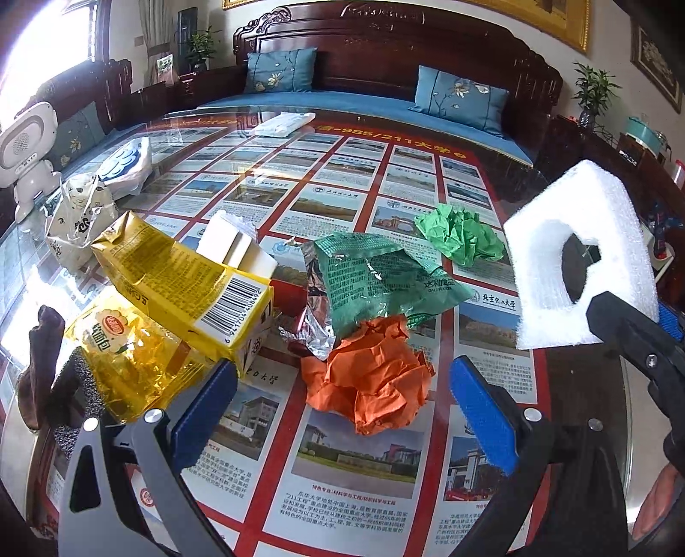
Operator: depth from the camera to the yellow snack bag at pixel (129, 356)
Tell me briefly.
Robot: Approximately 0.111 m.
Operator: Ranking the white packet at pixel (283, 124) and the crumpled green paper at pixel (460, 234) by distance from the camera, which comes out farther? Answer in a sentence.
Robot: That would be the white packet.
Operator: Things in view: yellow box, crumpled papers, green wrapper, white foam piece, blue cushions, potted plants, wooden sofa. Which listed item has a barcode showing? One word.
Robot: Box
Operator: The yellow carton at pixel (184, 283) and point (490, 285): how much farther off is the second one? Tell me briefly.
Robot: Roughly 0.092 m.
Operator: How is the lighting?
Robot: Bright light from the window at the upper left washes out that corner and reflects off the glossy tabletop.
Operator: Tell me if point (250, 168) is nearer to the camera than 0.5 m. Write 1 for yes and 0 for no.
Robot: 1
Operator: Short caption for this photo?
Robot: Gripper over a cluttered table
